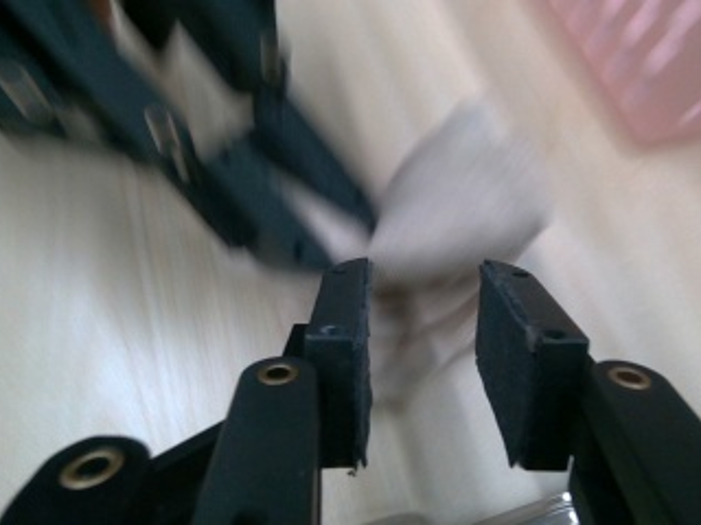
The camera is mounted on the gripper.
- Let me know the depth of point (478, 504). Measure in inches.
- around 5.0 in
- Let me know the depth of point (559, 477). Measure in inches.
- around 5.1 in
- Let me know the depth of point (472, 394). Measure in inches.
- around 5.5 in
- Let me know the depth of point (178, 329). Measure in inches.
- around 6.0 in
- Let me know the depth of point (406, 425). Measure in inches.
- around 5.4 in
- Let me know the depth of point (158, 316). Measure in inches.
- around 6.0 in
